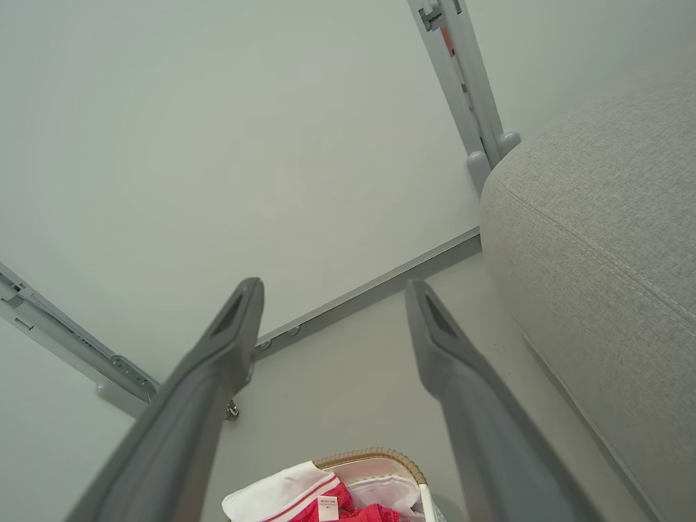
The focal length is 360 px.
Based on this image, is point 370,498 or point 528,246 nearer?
point 528,246

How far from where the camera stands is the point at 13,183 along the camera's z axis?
624 mm

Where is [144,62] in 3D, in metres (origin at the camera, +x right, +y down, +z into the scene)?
(-0.340, -0.333, 0.562)

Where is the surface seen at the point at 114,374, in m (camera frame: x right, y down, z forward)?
(-0.579, 0.283, 0.837)

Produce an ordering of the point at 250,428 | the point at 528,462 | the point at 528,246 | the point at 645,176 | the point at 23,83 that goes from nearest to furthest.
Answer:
1. the point at 528,462
2. the point at 645,176
3. the point at 528,246
4. the point at 23,83
5. the point at 250,428

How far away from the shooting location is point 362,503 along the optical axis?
1.525 feet

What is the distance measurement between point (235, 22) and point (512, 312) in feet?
2.01

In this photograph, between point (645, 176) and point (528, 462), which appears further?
point (645, 176)

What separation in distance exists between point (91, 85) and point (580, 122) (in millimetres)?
722

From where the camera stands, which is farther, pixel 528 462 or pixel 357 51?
pixel 357 51

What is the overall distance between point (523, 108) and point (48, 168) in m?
0.90

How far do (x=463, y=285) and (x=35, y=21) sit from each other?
90.6 cm

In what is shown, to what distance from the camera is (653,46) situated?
25.41 inches

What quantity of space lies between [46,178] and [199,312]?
0.41 meters

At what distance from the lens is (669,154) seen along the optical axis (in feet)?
0.94

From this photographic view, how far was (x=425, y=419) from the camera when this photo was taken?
1.984 feet

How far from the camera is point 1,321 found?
2.047 ft

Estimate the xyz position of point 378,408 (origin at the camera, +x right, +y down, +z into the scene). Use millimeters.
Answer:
(56, 273, 664)

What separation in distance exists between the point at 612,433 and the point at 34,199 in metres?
0.96

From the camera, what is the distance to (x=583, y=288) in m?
0.30

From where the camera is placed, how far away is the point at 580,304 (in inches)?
11.88

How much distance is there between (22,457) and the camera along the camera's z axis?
55.9 centimetres

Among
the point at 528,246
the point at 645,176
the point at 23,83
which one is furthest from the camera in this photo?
the point at 23,83
